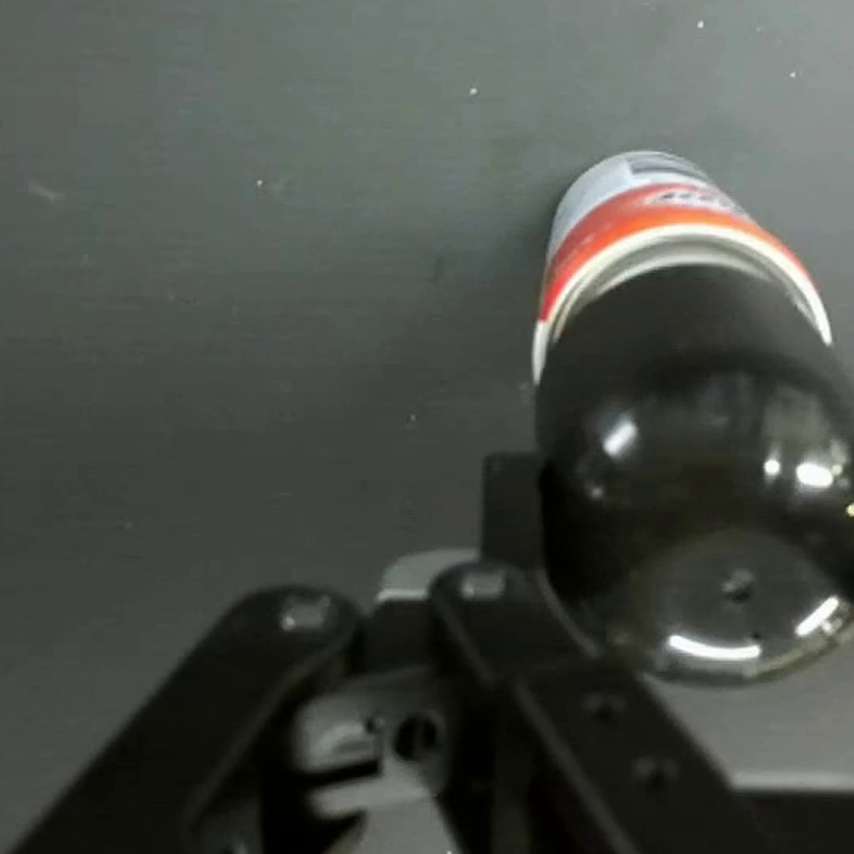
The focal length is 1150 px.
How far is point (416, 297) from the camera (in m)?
0.346
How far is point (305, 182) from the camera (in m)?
0.337
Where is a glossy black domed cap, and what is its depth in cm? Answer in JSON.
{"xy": [718, 471], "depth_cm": 14.7}
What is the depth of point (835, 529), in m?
0.149
